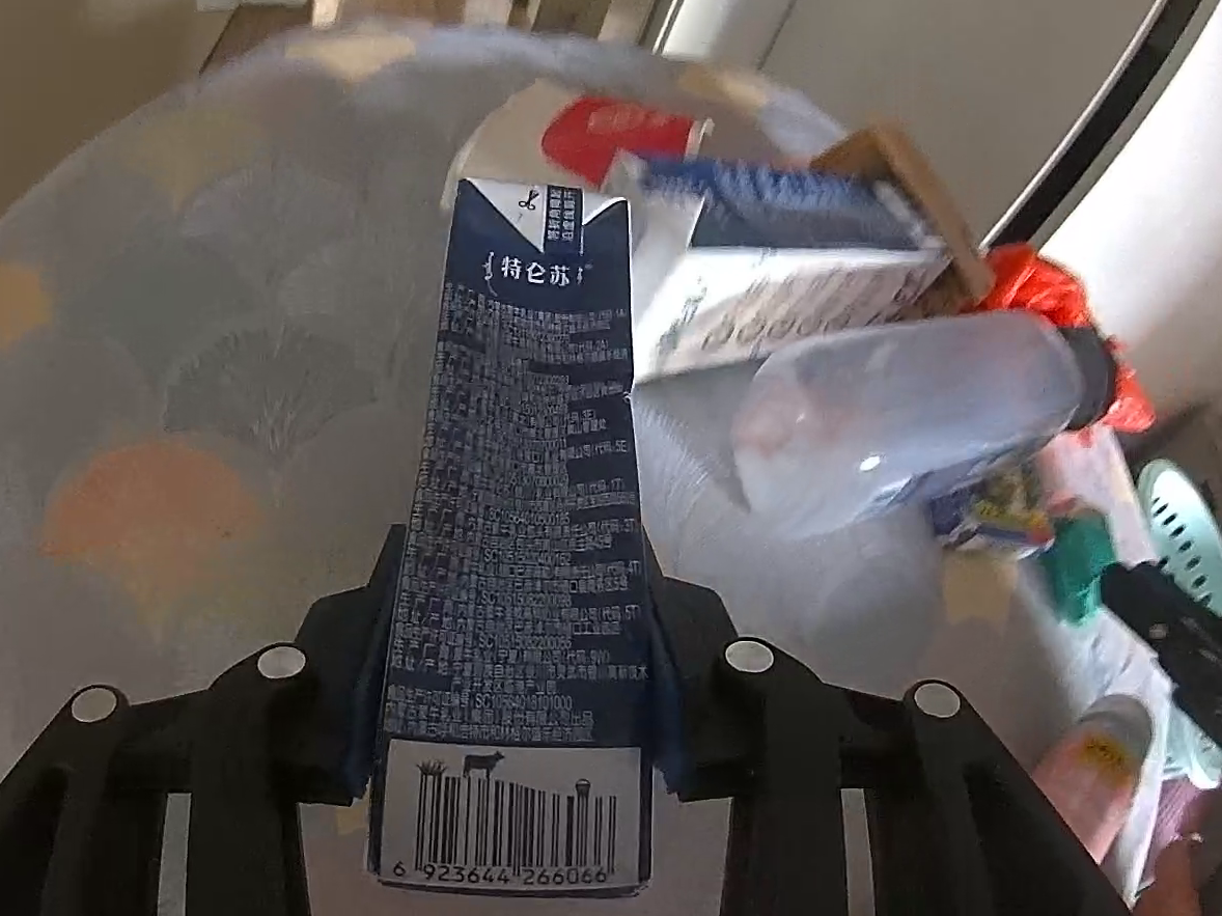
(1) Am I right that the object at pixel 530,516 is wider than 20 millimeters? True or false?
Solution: true
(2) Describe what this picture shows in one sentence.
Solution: A black two-fingered gripper holds a dark blue carton covered in Chinese text above a table with a fan-patterned cover, with a clear bottle, boxes and other clutter to the right.
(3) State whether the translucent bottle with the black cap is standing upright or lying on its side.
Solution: It appears to be lying on its side.
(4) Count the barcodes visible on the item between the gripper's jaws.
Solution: There is one barcode.
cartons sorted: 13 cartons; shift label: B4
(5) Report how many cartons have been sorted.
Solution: 13 cartons
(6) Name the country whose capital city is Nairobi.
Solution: Nairobi is the capital of Kenya.
